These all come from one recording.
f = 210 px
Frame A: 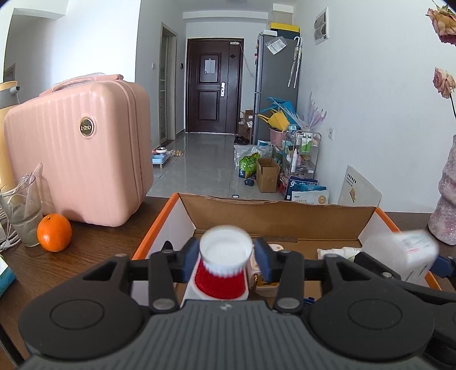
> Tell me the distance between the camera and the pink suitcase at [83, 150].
0.247 metres
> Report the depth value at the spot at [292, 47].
2.189 metres
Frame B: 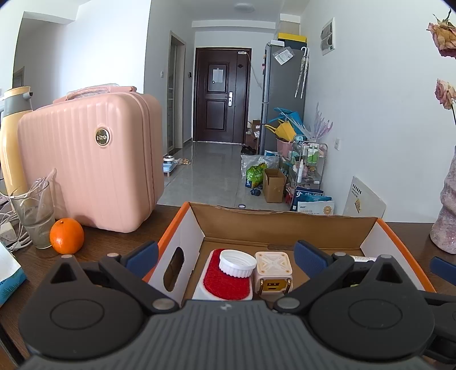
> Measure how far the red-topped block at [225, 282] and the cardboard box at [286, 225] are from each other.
0.157 metres
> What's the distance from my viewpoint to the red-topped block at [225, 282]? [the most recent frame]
0.196 metres
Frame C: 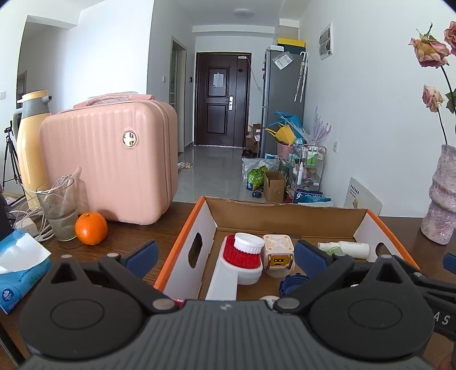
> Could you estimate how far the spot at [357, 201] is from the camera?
1.152 metres
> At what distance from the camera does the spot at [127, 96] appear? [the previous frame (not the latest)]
0.261 metres
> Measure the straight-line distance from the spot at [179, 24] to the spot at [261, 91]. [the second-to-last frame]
2.124 metres
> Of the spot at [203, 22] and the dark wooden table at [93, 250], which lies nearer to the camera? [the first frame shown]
the dark wooden table at [93, 250]
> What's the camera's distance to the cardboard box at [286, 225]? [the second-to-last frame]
0.318 metres
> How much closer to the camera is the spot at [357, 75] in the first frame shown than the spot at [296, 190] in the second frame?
0.776 metres
